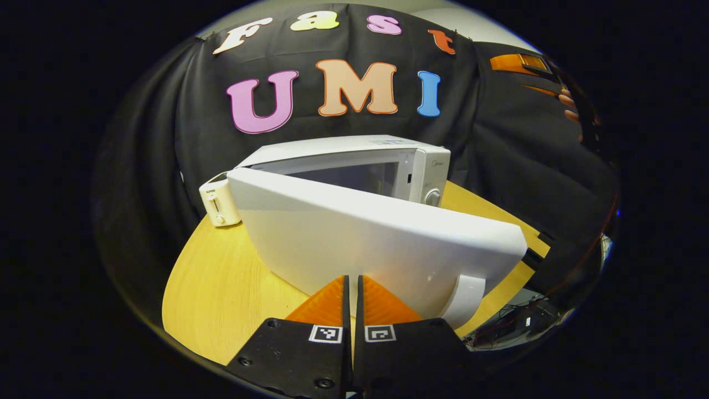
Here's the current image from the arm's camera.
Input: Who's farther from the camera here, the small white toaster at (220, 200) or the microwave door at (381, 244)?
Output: the small white toaster
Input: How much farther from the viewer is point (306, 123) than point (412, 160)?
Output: ~28 centimetres
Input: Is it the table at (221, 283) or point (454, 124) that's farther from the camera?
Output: point (454, 124)
